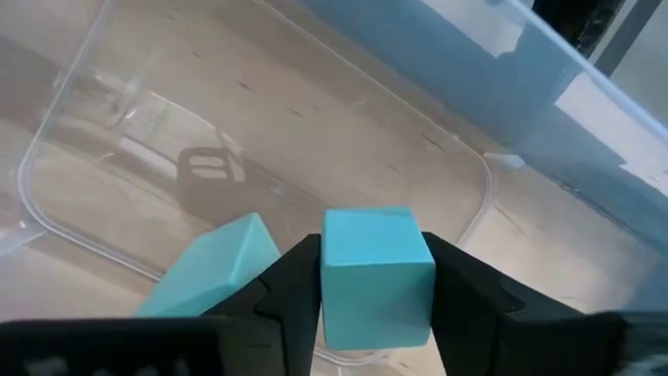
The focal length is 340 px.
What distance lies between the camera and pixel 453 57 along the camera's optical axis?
0.143 metres

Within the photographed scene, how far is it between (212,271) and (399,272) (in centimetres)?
5.3

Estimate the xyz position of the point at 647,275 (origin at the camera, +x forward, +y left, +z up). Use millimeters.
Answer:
(184, -169, -47)

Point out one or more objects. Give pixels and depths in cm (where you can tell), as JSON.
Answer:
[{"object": "light teal cube", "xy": [377, 274], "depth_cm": 8.5}, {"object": "clear bin", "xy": [94, 136]}]

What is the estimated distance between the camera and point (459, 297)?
7.3 cm

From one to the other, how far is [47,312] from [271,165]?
4.53 inches

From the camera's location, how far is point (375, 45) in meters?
0.139

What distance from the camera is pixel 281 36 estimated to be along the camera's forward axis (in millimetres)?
134

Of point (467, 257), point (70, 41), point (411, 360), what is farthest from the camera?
point (411, 360)

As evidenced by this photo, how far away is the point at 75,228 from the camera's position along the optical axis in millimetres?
139

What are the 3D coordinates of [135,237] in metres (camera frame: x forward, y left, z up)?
(0.143, 0.088, -0.020)

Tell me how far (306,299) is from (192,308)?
0.029 metres

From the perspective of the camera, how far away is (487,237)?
0.545 feet

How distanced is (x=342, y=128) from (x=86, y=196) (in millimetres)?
109

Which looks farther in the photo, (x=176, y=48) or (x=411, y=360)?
(x=411, y=360)

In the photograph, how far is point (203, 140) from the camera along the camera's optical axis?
139mm

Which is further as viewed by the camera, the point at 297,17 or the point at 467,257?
the point at 297,17

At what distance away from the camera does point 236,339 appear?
42mm
